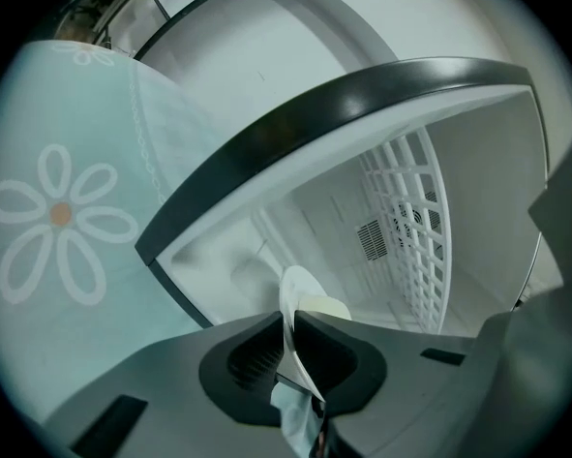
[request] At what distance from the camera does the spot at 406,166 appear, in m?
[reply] 0.105 meters
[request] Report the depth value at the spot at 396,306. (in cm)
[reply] 26.6 centimeters
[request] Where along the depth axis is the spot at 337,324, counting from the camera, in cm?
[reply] 7.3 centimeters
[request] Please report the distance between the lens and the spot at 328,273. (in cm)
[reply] 30.4 centimeters
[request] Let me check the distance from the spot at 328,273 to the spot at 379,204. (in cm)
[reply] 17.6 centimeters
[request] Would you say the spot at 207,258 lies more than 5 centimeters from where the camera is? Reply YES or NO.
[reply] YES
